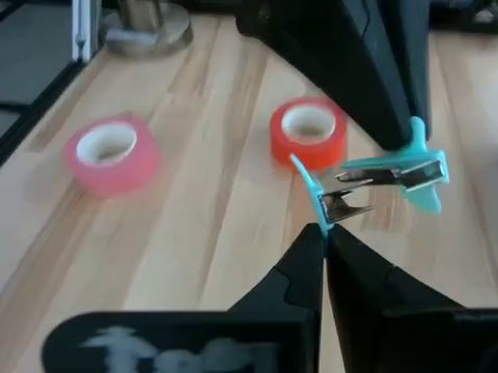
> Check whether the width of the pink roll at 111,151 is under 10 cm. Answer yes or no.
Yes
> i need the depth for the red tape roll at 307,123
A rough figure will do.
Approx. 29 cm
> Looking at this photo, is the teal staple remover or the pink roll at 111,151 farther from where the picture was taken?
The pink roll
